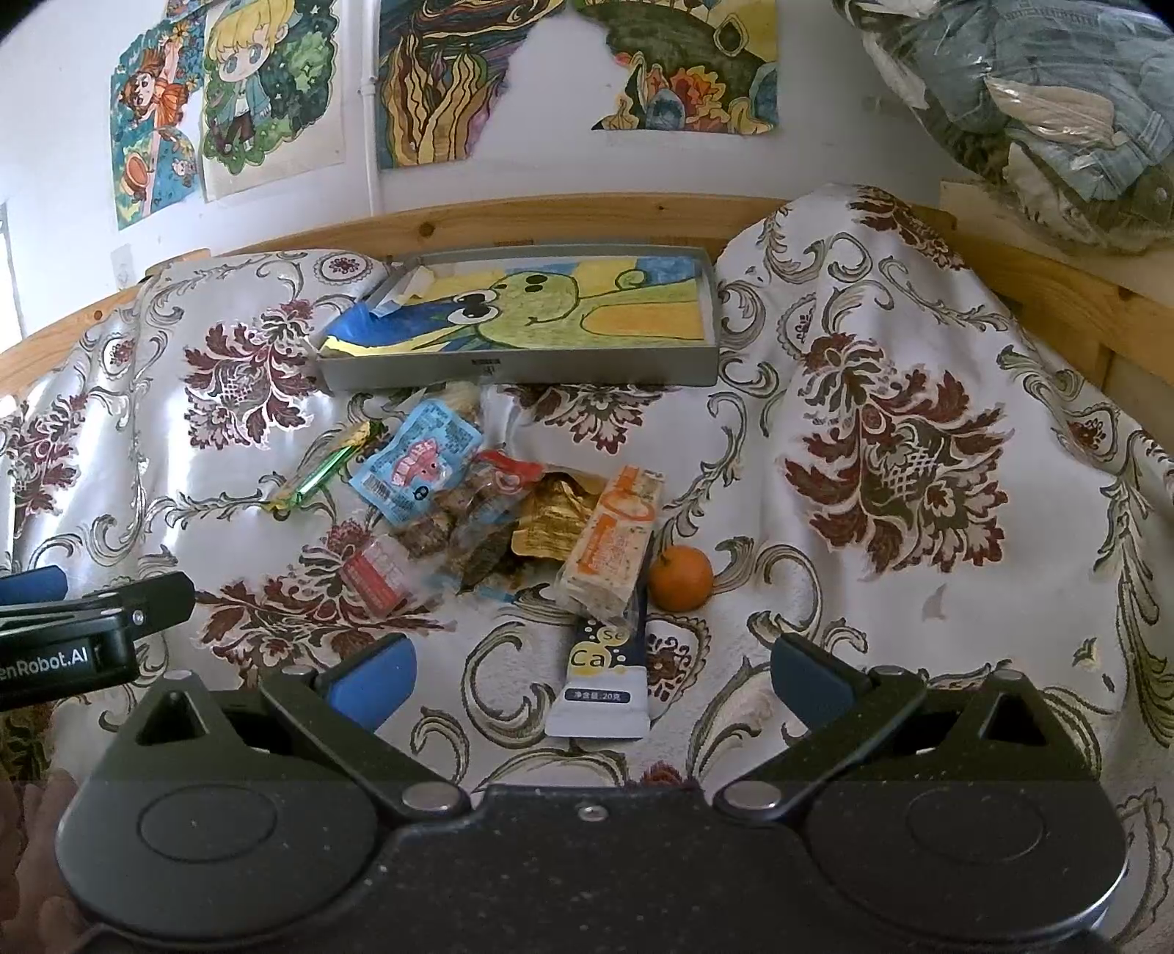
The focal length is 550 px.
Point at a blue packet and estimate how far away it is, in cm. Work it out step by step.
Pixel: (430, 452)
Edges: (378, 507), (461, 418)
Size in the image = √((461 − 378)² + (507 − 418)²) = 122 px
True size ≈ 8.7 cm
Distance = focal length × true size ÷ size in the image = 550 × 8.7 ÷ 122 = 39.2 cm
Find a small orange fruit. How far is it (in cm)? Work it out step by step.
Pixel: (679, 574)
Edges: (680, 545), (680, 611)
Size in the image = 611 − 545 = 66 px
True size ≈ 3.6 cm
Distance = focal length × true size ÷ size in the image = 550 × 3.6 ÷ 66 = 30.0 cm
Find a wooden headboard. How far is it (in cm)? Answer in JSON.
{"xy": [1041, 282], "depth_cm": 36.2}
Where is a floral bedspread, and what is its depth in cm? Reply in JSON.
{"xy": [894, 481], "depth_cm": 27.3}
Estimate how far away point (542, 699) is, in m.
0.239
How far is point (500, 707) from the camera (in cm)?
23.7
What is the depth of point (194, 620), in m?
0.242
